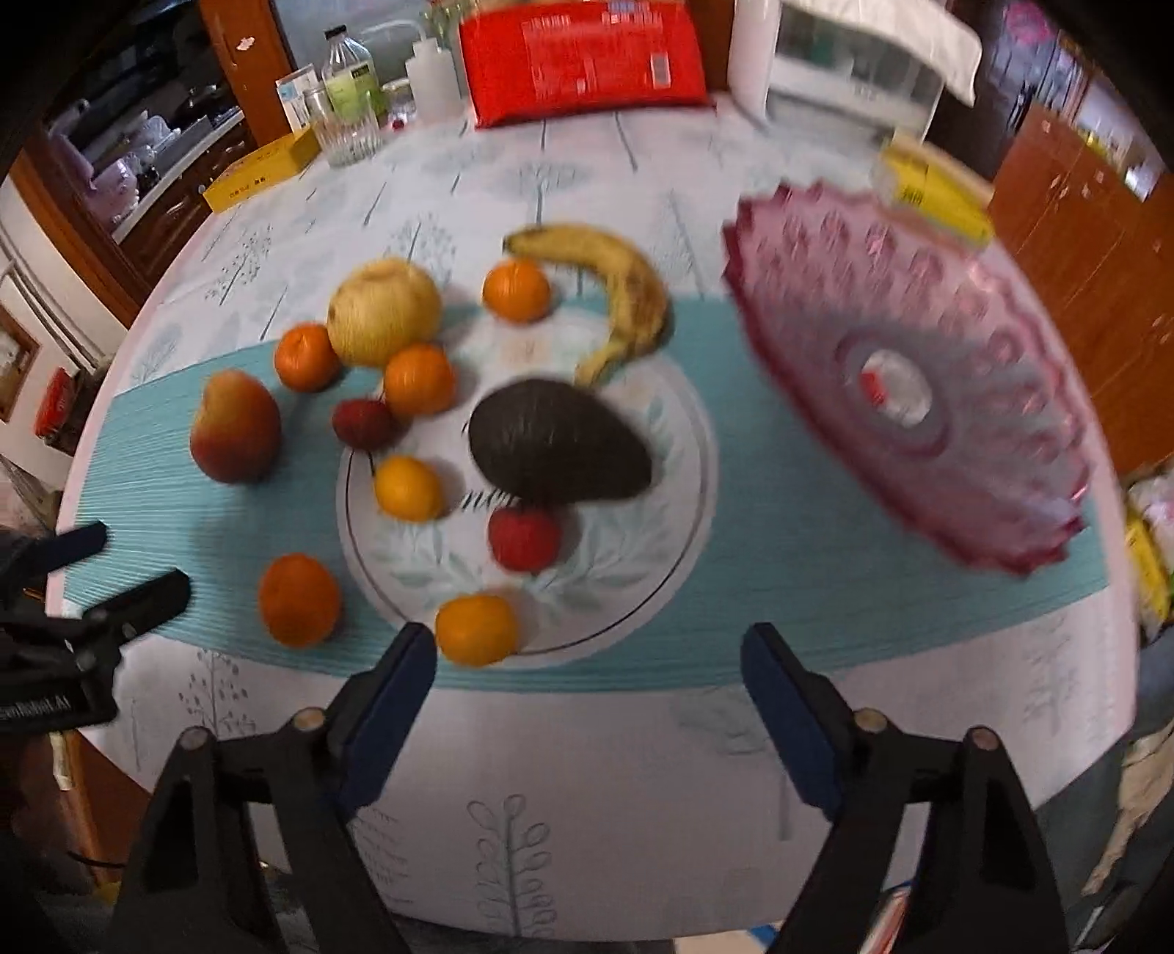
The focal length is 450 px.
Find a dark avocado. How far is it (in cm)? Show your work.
Position in the image: (544, 439)
Endpoints: (470, 449), (634, 432)
Apparent size = √((634 − 470)² + (449 − 432)²) = 165 px
Physical size ≈ 7.0 cm
Depth = focal length × physical size / apparent size = 450 × 7.0 / 165 = 19.1 cm
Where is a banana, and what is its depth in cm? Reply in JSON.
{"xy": [637, 296], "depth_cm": 23.0}
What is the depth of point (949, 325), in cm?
23.4
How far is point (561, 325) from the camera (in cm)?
25.7
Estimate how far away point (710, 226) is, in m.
0.29
